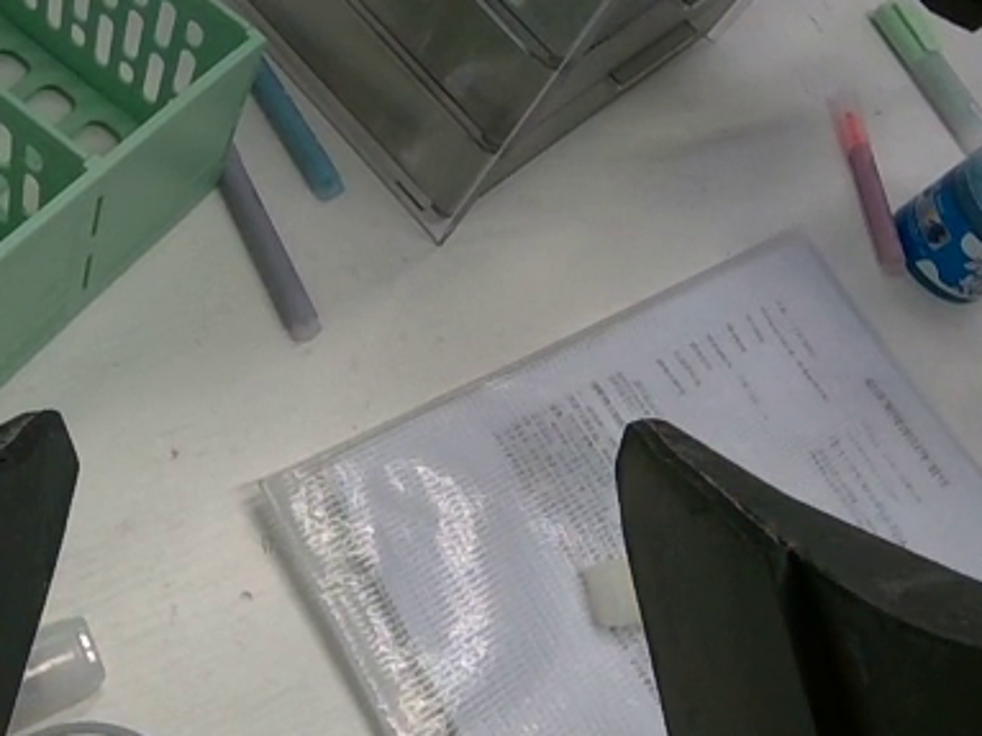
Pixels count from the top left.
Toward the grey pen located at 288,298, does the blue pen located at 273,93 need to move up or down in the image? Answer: down
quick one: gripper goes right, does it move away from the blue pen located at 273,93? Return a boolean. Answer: true
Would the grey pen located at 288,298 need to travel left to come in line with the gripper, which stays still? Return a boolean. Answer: false
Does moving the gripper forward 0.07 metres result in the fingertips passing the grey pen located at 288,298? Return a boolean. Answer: false
